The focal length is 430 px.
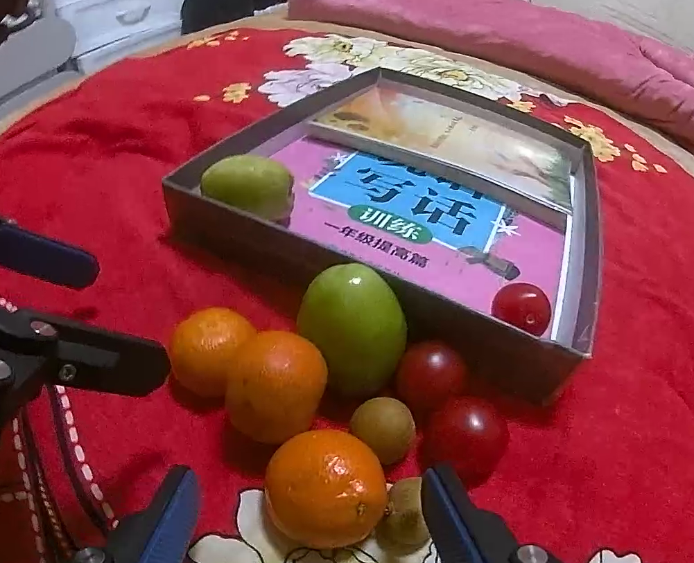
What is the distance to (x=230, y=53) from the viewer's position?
19.63 inches

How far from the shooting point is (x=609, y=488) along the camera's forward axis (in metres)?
0.14

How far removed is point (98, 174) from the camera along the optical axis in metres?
0.28

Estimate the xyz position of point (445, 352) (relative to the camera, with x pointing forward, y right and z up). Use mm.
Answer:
(169, 40, -28)

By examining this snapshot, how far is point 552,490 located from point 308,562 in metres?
0.10

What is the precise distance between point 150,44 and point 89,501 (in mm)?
1598

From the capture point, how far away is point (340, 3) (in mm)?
727

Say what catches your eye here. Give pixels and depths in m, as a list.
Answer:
- green fruit (351, 327): 0.155 m

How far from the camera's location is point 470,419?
5.83 inches

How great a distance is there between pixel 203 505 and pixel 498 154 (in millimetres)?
328

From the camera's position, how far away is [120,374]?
0.11 metres

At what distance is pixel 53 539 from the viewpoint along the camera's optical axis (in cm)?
11.4

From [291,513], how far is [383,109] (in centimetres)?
34.5

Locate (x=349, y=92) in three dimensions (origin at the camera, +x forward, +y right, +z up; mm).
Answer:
(375, 5, 180)

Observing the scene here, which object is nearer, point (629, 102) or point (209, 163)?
point (209, 163)

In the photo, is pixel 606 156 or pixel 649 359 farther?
pixel 606 156

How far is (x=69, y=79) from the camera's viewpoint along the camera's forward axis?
1004mm

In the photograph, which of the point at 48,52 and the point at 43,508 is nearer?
the point at 43,508
